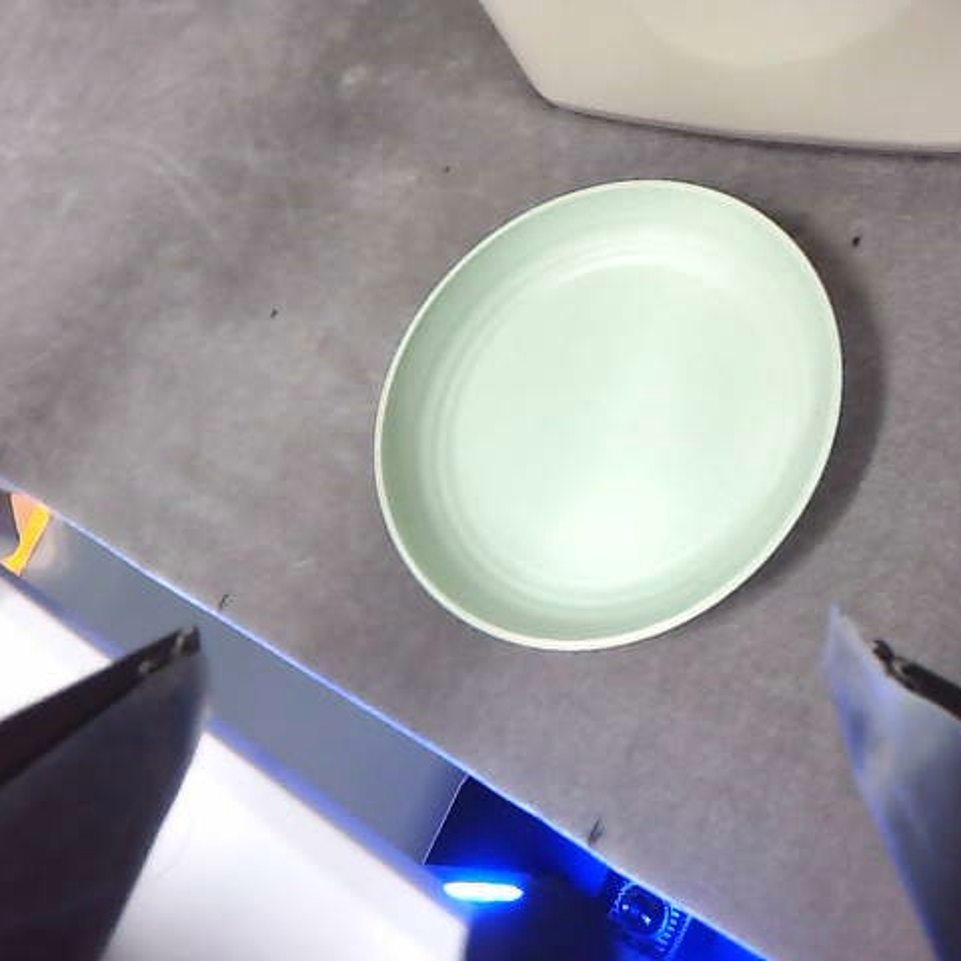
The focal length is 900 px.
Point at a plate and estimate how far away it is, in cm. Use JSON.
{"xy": [607, 411], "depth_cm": 38.0}
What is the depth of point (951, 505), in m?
0.313
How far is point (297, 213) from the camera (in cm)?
51.0
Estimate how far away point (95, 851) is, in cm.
10.1
